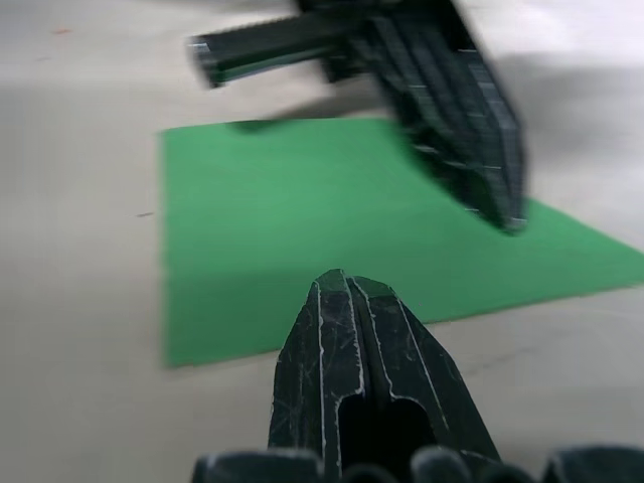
The point at (399, 60) or the point at (355, 330): which one is nearer the camera?
the point at (355, 330)
At what distance from the camera does the point at (234, 130) appear, in cm?
approximately 13.4 centimeters
Of the two, the point at (294, 337) and the point at (556, 312), which is closest to the camera?
the point at (294, 337)
How much farther than the point at (616, 239) is the point at (343, 63) from the camera, in cm?
approximately 2.7 centimeters
